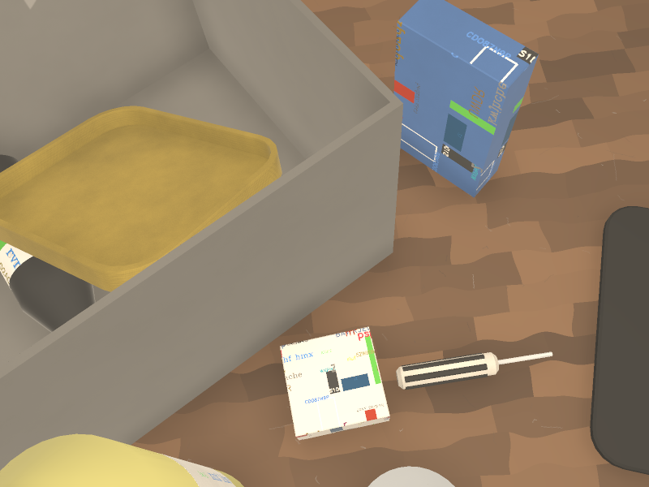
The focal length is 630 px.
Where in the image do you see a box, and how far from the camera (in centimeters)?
(457, 91), 46.7 centimeters

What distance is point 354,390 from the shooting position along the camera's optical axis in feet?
1.59

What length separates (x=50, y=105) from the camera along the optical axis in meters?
0.59

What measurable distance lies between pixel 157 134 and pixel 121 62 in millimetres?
85

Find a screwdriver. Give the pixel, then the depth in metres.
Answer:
(454,369), 0.495 metres

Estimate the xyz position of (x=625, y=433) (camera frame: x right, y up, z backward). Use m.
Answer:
(0.226, -0.142, -0.475)

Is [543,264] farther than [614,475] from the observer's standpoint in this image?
Yes

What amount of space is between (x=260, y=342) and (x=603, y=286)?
286 millimetres

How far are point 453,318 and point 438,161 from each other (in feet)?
0.46

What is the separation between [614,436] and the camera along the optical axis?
475 mm

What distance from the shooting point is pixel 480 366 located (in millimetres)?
494

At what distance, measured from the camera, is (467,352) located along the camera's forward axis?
518mm

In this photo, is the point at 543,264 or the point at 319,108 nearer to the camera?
the point at 319,108

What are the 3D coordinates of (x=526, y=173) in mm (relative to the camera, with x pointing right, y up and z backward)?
(185, 64, -578)

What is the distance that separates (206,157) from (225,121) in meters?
0.10

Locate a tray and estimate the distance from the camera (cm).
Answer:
(128, 190), 51.1 cm

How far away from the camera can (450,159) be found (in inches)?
21.61

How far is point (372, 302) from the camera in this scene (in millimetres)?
540

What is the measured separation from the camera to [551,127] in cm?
59.5

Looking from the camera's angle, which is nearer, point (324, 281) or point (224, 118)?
point (324, 281)
